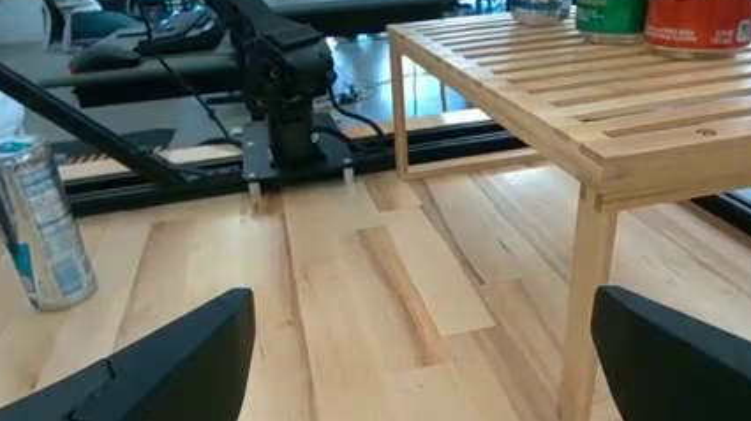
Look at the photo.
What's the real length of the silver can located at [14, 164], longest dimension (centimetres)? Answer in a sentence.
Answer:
Taking its longest dimension, the silver can located at [14, 164] measures about 13.7 cm.
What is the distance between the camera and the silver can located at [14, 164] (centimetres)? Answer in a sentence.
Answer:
From the lens, the silver can located at [14, 164] is about 40.7 cm away.
